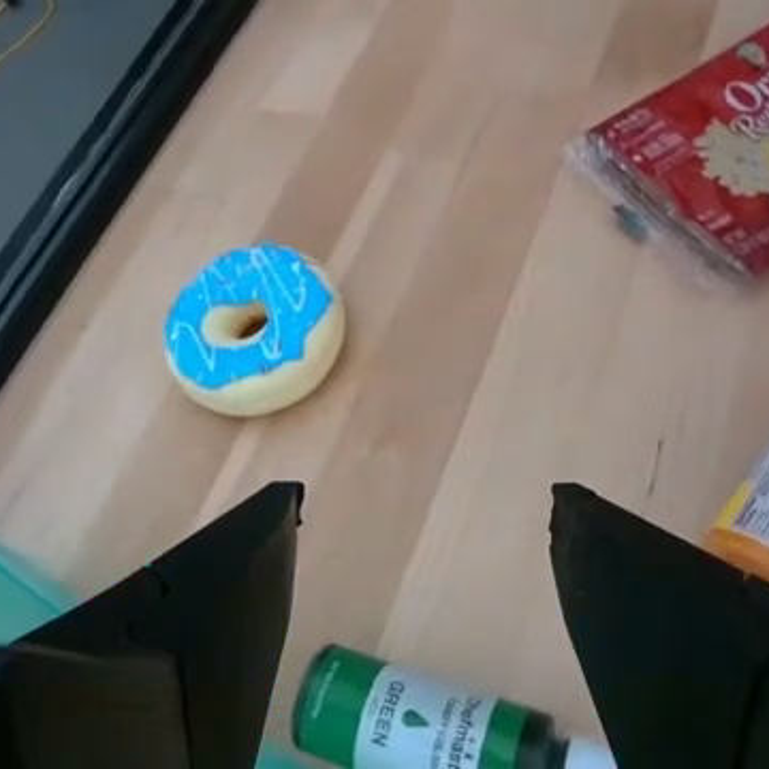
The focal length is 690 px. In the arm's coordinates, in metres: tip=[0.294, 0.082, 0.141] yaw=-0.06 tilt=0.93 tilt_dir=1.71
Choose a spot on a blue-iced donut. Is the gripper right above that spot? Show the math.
Blue-iced donut: at (253, 323)
Where the gripper would land: (501, 675)
Error right in the picture ≈ -0.094 m
Error up in the picture ≈ 0.152 m
Picture right, in the arm's axes = (cos(yaw), sin(yaw)) = (cos(-0.06), sin(-0.06)) = (0.998, -0.060)
Picture up, in the arm's axes = (-sin(yaw), cos(yaw)) = (0.060, 0.998)
Move = error right × picture right + error up × picture up = -0.094 × (0.998, -0.060) + 0.152 × (0.060, 0.998) = (-0.085, 0.157) m
Target = tip + move = (0.294, 0.082) + (-0.085, 0.157) = (0.209, 0.239) m
Length of the move = √((-0.085)² + 0.157²) = 0.179 m
Lined up (within 0.02 m)? 0.179 ≥ 0.02, so no
